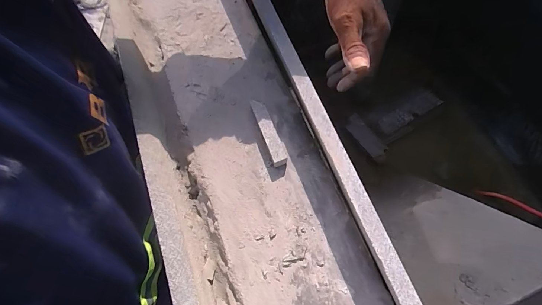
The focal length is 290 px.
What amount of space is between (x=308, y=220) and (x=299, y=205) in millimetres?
21

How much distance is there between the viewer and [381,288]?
31.9cm

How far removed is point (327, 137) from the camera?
12.56 inches

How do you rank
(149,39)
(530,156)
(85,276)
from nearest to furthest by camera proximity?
(85,276)
(149,39)
(530,156)

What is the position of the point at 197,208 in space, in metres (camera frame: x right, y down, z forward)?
(-0.098, 0.075, 0.391)

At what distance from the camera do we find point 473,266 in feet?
2.758

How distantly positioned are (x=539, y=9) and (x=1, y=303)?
5.691 feet

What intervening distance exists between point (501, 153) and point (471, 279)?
38.00 inches

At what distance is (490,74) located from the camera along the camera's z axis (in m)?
1.421

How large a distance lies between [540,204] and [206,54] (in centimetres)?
164.5

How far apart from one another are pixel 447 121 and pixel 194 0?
1554mm

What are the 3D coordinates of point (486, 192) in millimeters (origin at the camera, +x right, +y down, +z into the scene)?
(1063, 197, 1437)

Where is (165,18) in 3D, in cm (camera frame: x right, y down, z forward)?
(-16.8, -21.3, 46.5)

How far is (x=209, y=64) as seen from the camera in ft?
1.420

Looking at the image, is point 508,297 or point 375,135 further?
point 375,135

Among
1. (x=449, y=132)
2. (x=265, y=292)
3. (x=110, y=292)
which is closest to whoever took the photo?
(x=110, y=292)

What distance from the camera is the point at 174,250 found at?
0.974 feet

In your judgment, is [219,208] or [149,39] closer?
[219,208]

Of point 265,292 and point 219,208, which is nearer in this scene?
point 265,292

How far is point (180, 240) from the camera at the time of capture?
1.009 feet

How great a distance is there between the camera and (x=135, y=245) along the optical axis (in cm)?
32.4

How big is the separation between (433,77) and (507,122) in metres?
0.408

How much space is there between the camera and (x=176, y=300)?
27.4cm
